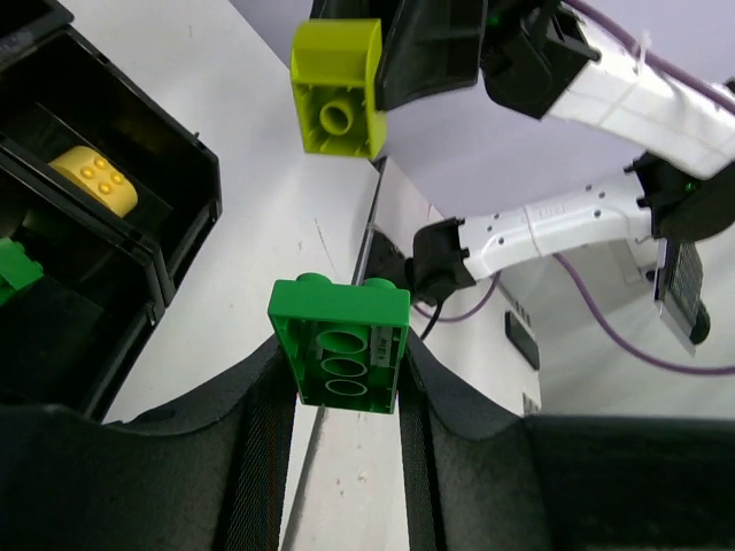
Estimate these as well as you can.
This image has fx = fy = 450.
Query: Tell me by how much the spot at pixel (677, 383) is farther from the camera than the spot at pixel (118, 84). Measure in cm. No need to be exact. Reply in plain English.
Result: Subtracting the depth of the spot at pixel (118, 84) from that of the spot at pixel (677, 383) gives 98 cm.
Query: Please determine whether the spot at pixel (154, 280) is closer to the camera than the spot at pixel (470, 373). Reply YES or NO.
Result: YES
Query: What is the distance between the camera and the spot at pixel (262, 434) (cm)? No need to be exact. Reply in plain English.
Result: Measured from the camera, the spot at pixel (262, 434) is 9 cm away.
Query: Checking: how far is the spot at pixel (295, 66) from my camera right now (cm)? No need to be exact. Reply in plain English.
Result: From where the picture was taken, the spot at pixel (295, 66) is about 16 cm away.
